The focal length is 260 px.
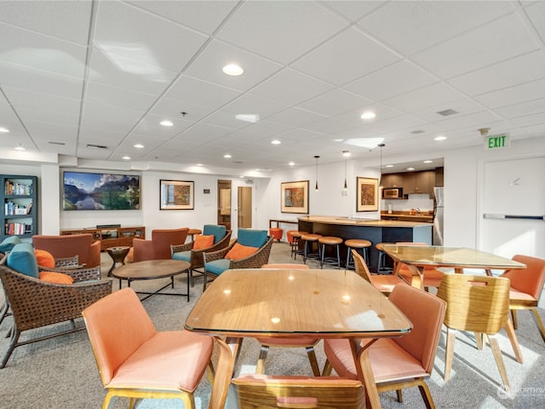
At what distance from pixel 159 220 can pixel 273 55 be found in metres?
6.99

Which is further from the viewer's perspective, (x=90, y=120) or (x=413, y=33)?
(x=90, y=120)

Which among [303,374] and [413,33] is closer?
[413,33]

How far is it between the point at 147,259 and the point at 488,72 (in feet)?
16.4

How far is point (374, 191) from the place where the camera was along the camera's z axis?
7.56m

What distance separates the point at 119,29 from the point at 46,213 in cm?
638

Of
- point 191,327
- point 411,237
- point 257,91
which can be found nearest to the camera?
point 191,327

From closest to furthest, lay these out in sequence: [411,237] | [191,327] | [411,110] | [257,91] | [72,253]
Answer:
[191,327] → [257,91] → [411,110] → [72,253] → [411,237]

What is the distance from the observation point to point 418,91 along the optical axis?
2.62 m

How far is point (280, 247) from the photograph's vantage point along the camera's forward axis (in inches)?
315

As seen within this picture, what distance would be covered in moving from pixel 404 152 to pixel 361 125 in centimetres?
281

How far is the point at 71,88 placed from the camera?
2408 mm

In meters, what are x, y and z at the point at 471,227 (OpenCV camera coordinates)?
(3.88, 0.45, 5.29)

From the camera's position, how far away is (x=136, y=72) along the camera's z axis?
6.98ft

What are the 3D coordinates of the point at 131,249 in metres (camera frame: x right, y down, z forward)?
(-2.77, 0.88, 5.03)

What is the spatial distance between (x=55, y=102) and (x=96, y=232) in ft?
15.5

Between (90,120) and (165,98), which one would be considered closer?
(165,98)

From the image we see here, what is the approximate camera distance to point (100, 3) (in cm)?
137

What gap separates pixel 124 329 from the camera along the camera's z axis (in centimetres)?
144

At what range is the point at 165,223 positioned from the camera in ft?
25.9

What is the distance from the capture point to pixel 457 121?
3.61 m

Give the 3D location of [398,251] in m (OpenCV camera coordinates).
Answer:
(1.44, 0.54, 3.07)

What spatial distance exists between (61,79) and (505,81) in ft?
12.9
